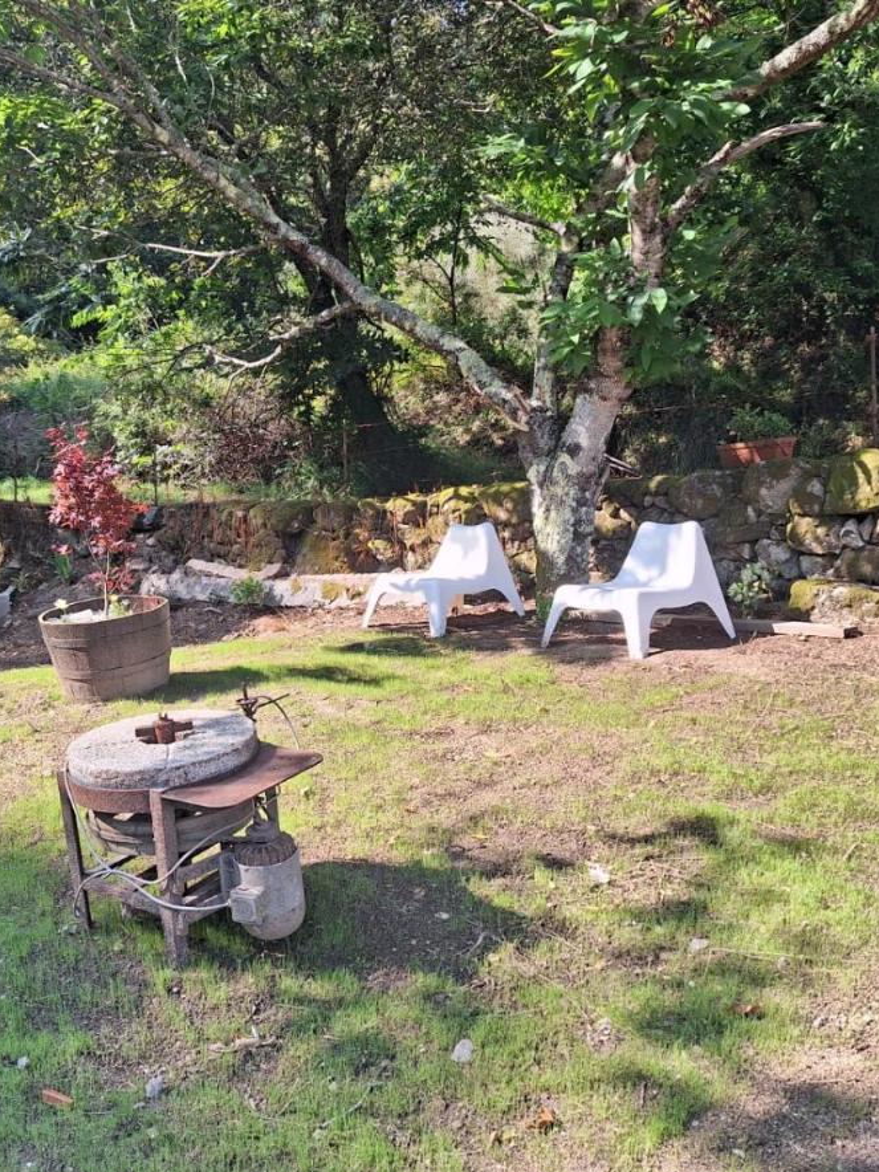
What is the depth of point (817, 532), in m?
6.801
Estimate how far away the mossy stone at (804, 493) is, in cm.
683.2
